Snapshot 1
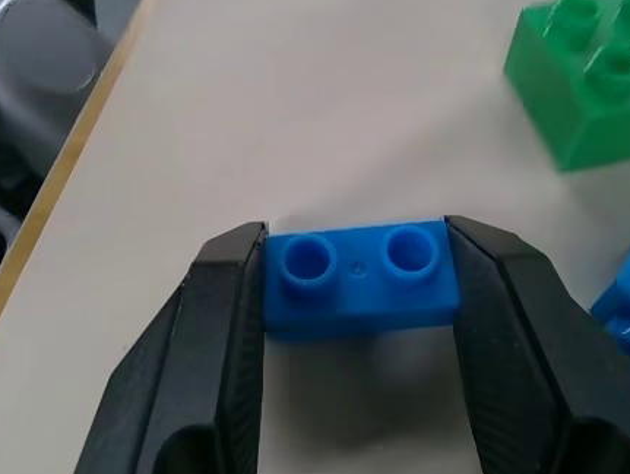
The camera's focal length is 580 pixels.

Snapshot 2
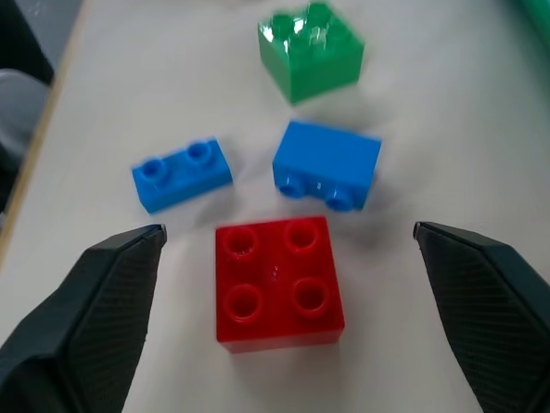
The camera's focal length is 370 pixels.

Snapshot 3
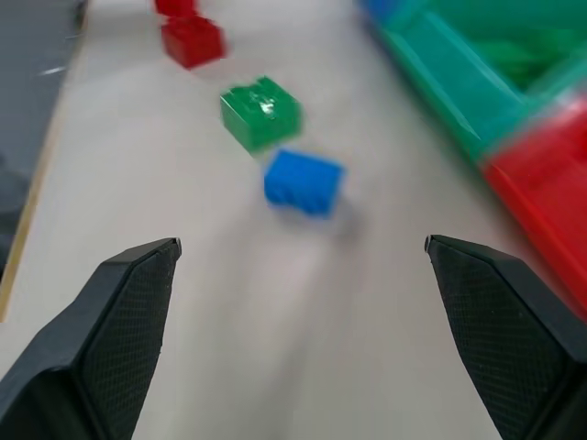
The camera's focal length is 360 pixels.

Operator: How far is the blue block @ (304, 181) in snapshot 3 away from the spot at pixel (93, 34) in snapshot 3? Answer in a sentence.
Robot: I get 0.224 m.
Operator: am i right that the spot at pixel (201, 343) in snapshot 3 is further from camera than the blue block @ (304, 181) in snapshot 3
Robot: nope
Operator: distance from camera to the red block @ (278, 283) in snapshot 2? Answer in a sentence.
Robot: It's about 0.094 m away.
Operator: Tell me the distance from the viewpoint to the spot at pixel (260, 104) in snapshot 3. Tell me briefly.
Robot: Close to 0.190 m.
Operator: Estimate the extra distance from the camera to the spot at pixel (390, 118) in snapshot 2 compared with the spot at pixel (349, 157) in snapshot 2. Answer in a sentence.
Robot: The gap is 0.025 m.
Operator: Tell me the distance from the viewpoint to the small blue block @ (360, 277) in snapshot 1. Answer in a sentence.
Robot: Its depth is about 0.090 m.
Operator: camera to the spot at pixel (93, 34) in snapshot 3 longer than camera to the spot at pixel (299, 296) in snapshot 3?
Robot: yep
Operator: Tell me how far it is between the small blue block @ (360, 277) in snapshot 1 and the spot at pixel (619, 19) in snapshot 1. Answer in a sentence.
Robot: That's roughly 0.075 m.
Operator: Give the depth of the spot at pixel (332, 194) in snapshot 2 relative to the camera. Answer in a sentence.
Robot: That's 0.120 m.
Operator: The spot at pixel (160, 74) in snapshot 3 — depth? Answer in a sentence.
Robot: The spot at pixel (160, 74) in snapshot 3 sits about 0.236 m away.
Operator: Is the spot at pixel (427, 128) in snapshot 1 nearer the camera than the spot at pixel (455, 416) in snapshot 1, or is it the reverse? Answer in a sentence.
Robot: It's the spot at pixel (455, 416) in snapshot 1.
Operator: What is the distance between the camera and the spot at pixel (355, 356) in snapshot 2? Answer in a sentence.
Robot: It's 0.101 m away.
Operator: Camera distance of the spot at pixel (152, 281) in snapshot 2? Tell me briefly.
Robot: Roughly 0.091 m from the viewpoint.
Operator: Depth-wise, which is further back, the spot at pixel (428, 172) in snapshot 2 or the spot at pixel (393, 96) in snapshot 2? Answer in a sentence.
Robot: The spot at pixel (393, 96) in snapshot 2 sits farther back.
